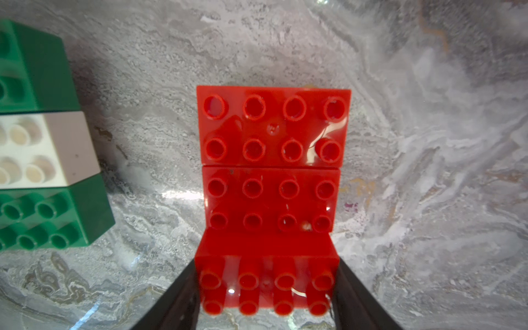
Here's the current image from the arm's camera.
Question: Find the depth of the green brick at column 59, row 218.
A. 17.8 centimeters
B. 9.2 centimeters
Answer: B.

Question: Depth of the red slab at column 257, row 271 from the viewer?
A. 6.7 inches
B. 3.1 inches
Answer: B.

